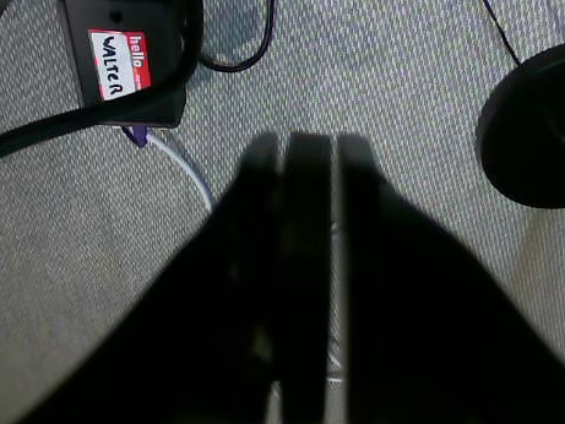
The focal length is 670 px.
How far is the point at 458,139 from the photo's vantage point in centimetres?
52.6

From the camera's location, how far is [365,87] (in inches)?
19.71

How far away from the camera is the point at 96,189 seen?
552 mm

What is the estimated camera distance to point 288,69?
1.619ft

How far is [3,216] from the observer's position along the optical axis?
0.570 m

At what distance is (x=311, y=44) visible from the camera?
48.1 cm
